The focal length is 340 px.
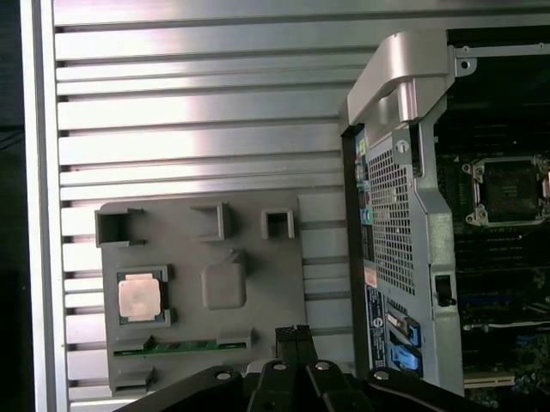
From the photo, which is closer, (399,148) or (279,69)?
(399,148)

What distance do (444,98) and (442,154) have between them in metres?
0.15

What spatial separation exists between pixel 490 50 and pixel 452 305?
167 millimetres

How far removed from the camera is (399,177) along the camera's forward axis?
0.26 meters

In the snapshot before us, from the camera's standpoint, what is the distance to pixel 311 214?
1.263 ft

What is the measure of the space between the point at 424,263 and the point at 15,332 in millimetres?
1457

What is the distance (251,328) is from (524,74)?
0.34 metres

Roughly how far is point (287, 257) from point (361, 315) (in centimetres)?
10.0

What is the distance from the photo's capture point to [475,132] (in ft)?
1.21

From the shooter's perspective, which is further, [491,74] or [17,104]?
[17,104]

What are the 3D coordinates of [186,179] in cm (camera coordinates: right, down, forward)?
(-9.7, -3.3, 38.3)

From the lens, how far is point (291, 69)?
0.39 meters

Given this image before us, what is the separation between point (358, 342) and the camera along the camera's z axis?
365 millimetres

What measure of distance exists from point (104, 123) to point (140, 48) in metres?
0.10

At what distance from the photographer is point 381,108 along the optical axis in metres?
0.27

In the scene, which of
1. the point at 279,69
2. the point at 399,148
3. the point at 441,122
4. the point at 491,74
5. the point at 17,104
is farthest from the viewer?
the point at 17,104

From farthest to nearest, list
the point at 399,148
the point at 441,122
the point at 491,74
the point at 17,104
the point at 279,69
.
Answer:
1. the point at 17,104
2. the point at 279,69
3. the point at 441,122
4. the point at 491,74
5. the point at 399,148

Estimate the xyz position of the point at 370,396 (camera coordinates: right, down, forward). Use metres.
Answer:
(0.030, 0.057, 0.103)

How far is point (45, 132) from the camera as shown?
384 mm

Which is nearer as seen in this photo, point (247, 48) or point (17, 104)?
point (247, 48)

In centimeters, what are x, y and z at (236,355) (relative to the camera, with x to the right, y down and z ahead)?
(-4.0, 16.0, 37.1)

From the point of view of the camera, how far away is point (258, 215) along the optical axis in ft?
1.24

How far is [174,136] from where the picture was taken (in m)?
0.38
